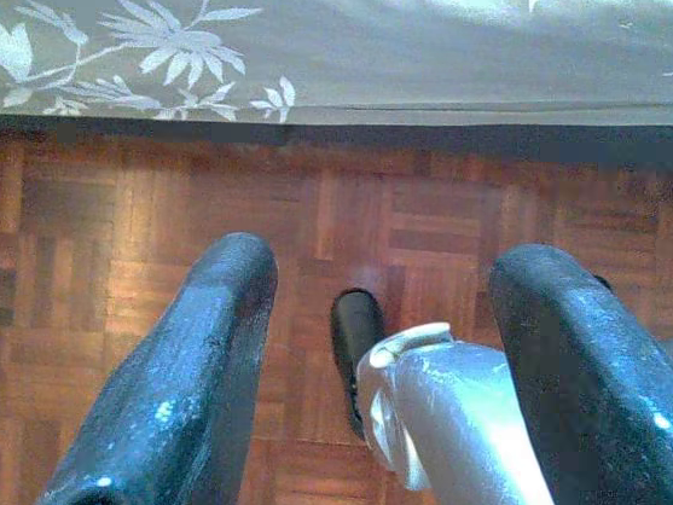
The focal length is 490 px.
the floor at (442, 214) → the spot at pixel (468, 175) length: 2.5 in.
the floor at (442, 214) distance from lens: 26.2 in.
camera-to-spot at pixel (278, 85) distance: 14.4 in.
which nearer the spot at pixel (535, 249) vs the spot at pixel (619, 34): The spot at pixel (535, 249).
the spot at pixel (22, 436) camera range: 27.3 in.
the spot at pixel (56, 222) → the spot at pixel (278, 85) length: 18.3 in.
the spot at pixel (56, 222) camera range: 26.4 in.
